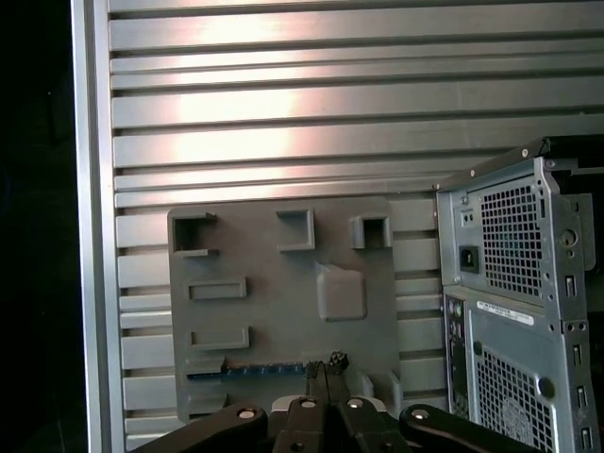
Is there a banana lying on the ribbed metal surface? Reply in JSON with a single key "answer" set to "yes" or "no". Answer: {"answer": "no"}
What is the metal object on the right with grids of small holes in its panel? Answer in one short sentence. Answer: It is a computer case.
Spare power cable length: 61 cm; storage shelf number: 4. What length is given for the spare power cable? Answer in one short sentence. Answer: The spare power cable is 61 cm long.
Camera-to-ribbed table near <283, 86> range, in centimeters? Round it. Answer: 38
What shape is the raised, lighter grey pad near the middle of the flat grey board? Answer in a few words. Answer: A rounded square
